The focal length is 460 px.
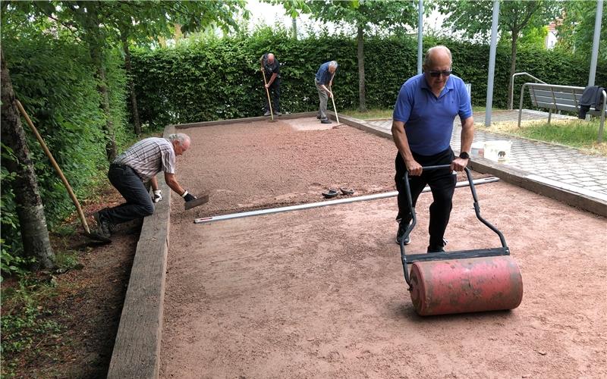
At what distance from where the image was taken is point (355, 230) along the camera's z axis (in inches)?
200

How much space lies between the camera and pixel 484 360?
2.79 meters

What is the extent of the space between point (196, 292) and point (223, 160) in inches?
217

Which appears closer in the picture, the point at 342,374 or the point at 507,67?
the point at 342,374

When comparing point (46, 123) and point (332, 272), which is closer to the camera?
point (332, 272)

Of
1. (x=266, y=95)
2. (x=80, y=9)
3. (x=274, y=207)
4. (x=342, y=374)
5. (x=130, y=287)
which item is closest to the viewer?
(x=342, y=374)

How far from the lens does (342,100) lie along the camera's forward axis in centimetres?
1583

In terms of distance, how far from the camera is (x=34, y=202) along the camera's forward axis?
4.04 m

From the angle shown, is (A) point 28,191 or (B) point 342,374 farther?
(A) point 28,191

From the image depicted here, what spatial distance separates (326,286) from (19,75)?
3515mm

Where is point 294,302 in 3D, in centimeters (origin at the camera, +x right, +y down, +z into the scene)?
(-7, 88, 362)

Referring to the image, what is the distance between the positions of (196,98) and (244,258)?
1106cm

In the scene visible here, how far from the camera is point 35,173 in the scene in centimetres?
437

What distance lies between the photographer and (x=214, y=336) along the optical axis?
320 cm

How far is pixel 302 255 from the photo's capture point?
449 centimetres

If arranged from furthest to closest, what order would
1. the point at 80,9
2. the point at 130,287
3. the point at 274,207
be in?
the point at 274,207 → the point at 80,9 → the point at 130,287

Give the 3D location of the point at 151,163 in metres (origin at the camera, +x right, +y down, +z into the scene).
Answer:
(-1.74, -0.30, 5.31)

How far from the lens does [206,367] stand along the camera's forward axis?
2881mm

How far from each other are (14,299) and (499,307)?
366 cm

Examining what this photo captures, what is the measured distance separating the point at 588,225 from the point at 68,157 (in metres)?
5.76

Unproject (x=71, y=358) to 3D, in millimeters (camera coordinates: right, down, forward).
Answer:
(-1512, 1101, 3023)

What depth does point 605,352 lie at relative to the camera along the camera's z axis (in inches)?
111

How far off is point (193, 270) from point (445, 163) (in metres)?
2.47
